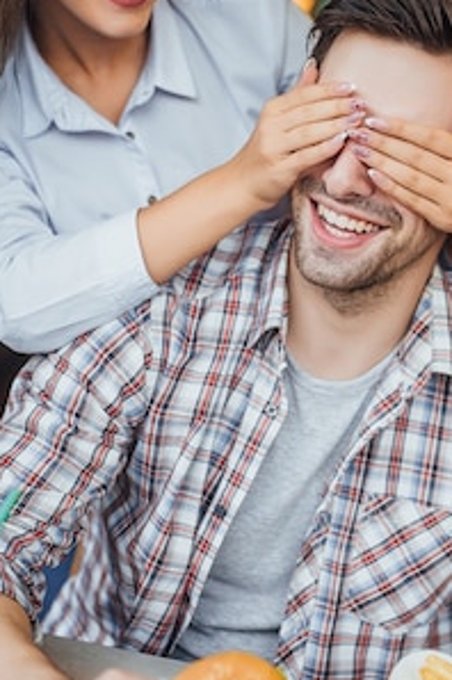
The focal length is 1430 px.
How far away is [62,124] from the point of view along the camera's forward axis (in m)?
1.80

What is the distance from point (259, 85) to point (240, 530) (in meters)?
0.74

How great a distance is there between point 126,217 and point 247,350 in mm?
195

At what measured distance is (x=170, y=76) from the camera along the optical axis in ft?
6.29

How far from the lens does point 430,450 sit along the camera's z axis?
1.55m

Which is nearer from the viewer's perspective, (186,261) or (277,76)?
(186,261)

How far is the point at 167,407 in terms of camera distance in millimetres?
1543

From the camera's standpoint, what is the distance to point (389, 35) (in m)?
1.52

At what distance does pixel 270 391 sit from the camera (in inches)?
60.6

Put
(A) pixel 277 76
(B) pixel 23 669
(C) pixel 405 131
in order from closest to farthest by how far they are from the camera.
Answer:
(B) pixel 23 669 → (C) pixel 405 131 → (A) pixel 277 76

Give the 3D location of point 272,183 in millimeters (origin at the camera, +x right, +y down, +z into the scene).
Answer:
(47, -156, 1425)

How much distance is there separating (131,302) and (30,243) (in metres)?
0.16

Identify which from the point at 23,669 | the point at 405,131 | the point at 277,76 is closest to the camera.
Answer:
the point at 23,669

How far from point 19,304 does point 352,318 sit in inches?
14.4

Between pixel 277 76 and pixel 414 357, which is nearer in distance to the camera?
pixel 414 357

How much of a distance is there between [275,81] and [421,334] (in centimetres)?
60

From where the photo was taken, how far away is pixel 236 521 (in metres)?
1.56

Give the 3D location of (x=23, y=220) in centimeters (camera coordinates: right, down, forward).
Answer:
(-24, -14, 169)

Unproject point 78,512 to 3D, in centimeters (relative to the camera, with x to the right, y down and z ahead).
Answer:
(-15, 18, 149)

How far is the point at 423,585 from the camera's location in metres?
1.56

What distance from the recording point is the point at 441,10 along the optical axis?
1521 millimetres

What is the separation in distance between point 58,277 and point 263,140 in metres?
0.28
